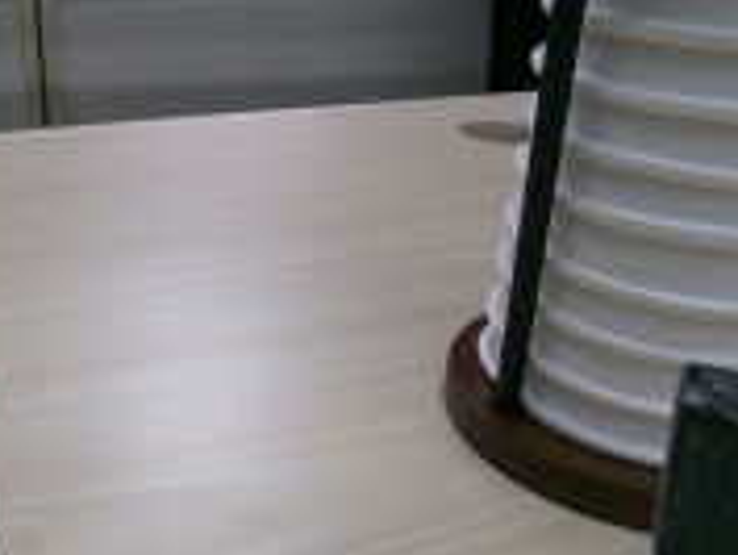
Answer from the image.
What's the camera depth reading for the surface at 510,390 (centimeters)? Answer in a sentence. The surface at 510,390 sits 23.1 centimetres from the camera.
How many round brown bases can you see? Just one.
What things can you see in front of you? I see a ribbed white object with a black bar on a round brown base, a dark block-like object at the corner, and a light wood tabletop.
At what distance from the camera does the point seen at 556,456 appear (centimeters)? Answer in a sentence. The camera sees the point seen at 556,456 at a depth of 21.9 centimetres.
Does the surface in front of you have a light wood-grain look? Yes, it does.
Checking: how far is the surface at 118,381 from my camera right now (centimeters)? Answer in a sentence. The camera sees the surface at 118,381 at a depth of 25.6 centimetres.
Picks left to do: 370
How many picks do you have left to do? 370 picks.
